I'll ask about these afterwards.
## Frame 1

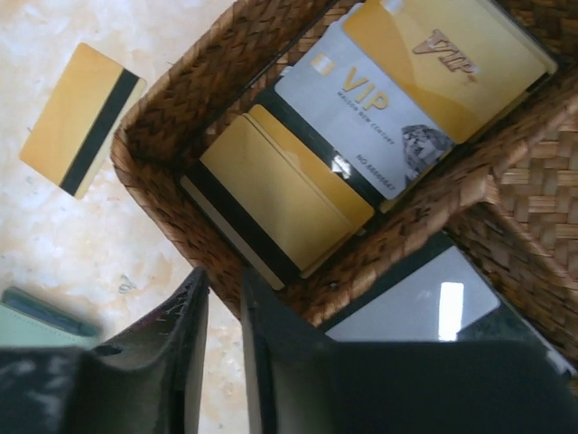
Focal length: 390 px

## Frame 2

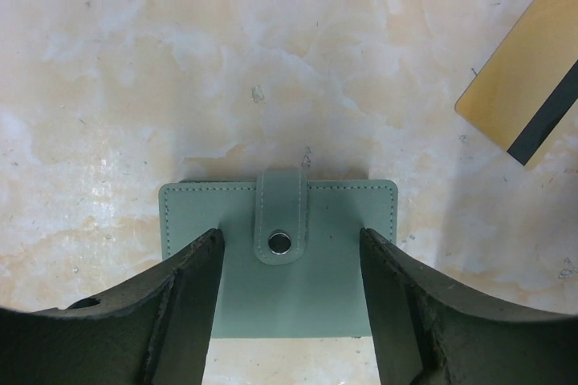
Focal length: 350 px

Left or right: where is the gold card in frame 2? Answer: right
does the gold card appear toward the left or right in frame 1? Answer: left
